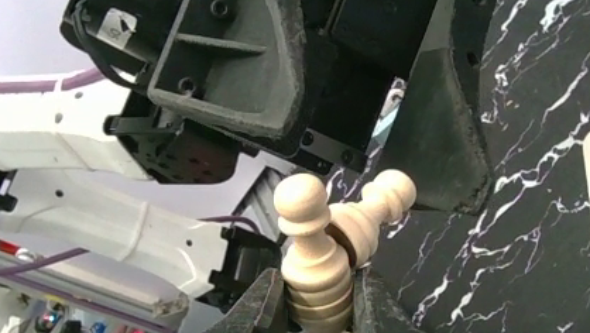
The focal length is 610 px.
<question>Tell me if the spot at (506,179) is nearer to the camera than 28 centimetres. True or false?</question>
<answer>false</answer>
<question>Range to the spot at (453,196)? Roughly is fine. Answer in a sentence.</question>
<answer>The spot at (453,196) sits about 20 centimetres away.</answer>
<question>Give the depth of the spot at (236,328) relative to the camera. Roughly is fine. Tell me briefly.</question>
<answer>Close to 10 centimetres.</answer>
<question>Along the camera's optical axis, how much farther is the spot at (117,301) than the spot at (79,239)? Roughly is fine. Answer in a sentence.</question>
<answer>I'd say 40 centimetres.</answer>
